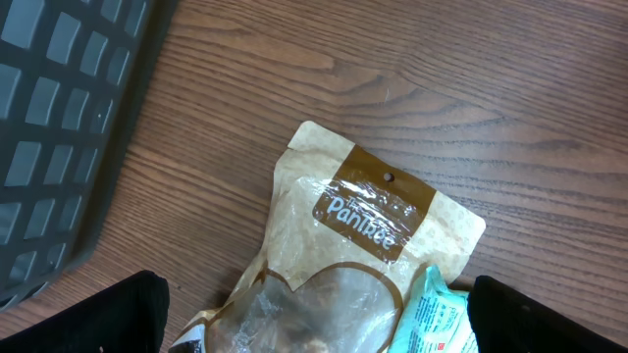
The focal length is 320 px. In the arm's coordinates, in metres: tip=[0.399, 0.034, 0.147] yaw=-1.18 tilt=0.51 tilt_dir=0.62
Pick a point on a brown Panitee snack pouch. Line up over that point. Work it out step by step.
Brown Panitee snack pouch: at (363, 226)
Spot straight below the gripper: (337, 233)
Gap right in the picture: about 0.018 m
Gap up in the picture: about 0.004 m
Picture right, in the arm's axes = (cos(yaw), sin(yaw)) = (cos(-1.18), sin(-1.18)) = (0.381, -0.925)
Picture up, in the arm's axes = (-sin(yaw), cos(yaw)) = (0.925, 0.381)
Move = gap right * picture right + gap up * picture up = 0.018 * (0.381, -0.925) + 0.004 * (0.925, 0.381) = (0.011, -0.015) m
New position = tip + move = (0.399, 0.034) + (0.011, -0.015) = (0.410, 0.019) m
Distance to move = sqrt(0.011^2 + (-0.015)^2) = 0.019 m
Lined up to begin with (within 0.02 m)? 0.019 < 0.02, so yes
